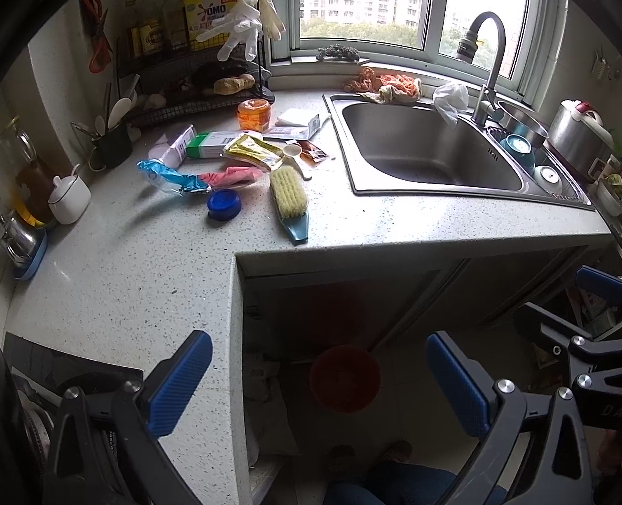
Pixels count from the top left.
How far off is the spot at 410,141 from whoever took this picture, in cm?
64.6 cm
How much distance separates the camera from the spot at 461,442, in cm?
63.9 cm
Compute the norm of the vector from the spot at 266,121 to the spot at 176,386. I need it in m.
0.463 m
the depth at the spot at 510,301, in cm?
64.0 cm
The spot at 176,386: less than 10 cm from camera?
yes
